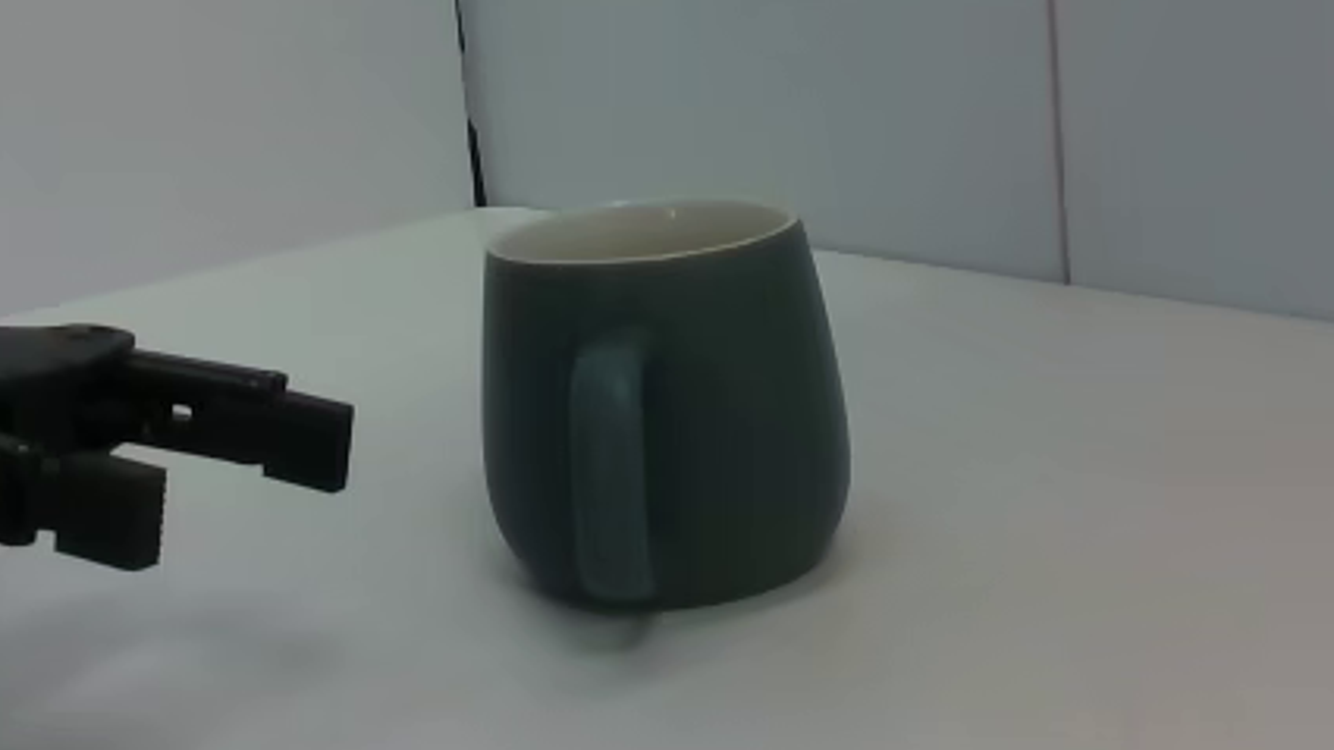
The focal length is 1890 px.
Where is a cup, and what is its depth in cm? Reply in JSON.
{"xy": [663, 403], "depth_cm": 45.8}
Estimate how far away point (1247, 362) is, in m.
0.625
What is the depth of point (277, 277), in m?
0.947
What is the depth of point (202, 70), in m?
0.977
